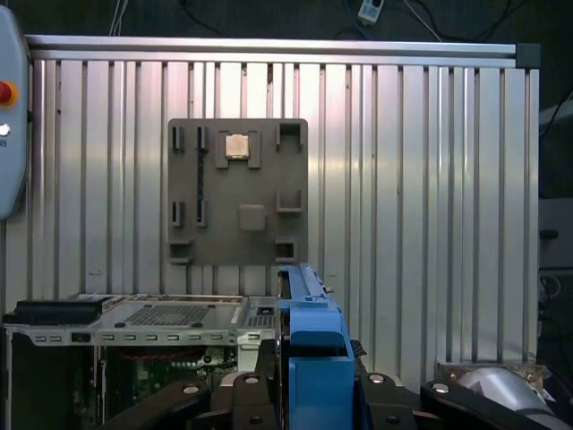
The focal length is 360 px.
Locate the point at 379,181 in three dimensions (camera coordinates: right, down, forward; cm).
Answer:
(14.4, -5.9, 54.1)

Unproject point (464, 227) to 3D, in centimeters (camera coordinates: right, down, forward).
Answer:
(27.6, 1.2, 54.4)

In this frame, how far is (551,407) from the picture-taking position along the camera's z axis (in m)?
0.51

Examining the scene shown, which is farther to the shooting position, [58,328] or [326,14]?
[326,14]

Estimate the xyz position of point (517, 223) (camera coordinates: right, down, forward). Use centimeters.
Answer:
(36.2, 0.5, 54.6)

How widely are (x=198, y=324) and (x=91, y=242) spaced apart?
0.862 ft

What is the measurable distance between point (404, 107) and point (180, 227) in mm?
385

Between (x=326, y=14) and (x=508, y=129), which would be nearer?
(x=508, y=129)

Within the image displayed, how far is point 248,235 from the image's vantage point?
1.738ft

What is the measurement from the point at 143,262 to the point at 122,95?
25.5cm

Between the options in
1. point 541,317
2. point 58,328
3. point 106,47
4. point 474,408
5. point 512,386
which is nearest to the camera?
point 474,408

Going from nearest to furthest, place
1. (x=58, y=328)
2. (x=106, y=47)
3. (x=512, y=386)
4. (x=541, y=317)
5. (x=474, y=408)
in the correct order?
(x=474, y=408) → (x=58, y=328) → (x=512, y=386) → (x=106, y=47) → (x=541, y=317)

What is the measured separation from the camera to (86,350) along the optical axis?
511 millimetres

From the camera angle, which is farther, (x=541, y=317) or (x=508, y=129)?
(x=541, y=317)

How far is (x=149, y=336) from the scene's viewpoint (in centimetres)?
36.0

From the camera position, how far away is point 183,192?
20.73 inches

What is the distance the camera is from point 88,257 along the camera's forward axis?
53.2cm

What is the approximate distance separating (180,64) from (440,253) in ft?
1.62

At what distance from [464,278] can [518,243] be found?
102 mm

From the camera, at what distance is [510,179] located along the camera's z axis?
1.790 ft

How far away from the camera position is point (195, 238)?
0.53m

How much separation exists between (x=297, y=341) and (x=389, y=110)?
49.5 centimetres

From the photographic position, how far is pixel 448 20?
139.4 centimetres
